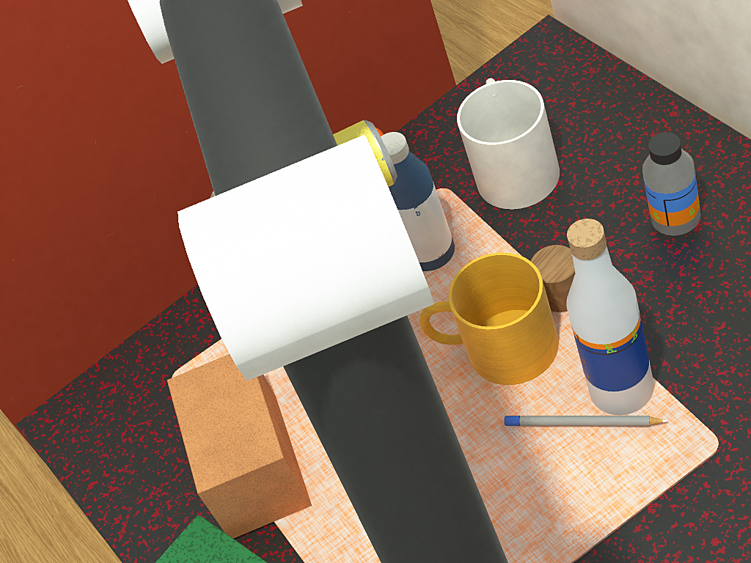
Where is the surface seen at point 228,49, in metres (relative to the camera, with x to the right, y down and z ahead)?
(-0.079, -0.124, 0.794)

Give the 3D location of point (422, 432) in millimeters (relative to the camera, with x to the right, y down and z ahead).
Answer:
(24, 77, 760)

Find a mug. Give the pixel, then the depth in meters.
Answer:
(515,160), 1.492 meters

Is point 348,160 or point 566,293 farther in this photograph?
point 566,293

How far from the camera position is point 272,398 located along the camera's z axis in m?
1.437

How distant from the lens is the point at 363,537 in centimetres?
135.5

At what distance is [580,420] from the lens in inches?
53.56

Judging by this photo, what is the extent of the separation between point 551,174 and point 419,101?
59.1cm

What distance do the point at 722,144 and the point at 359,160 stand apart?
36.57 inches

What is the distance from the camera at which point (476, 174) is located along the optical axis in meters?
1.539

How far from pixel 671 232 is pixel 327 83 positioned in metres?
0.647

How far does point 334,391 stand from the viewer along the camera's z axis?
2.382 feet

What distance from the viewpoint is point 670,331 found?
140.8 cm

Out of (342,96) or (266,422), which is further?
(342,96)

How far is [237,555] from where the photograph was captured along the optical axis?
4.411ft

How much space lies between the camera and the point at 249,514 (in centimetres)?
136.9

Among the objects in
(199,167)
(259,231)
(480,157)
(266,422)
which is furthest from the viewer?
(199,167)

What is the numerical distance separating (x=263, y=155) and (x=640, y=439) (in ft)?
2.350
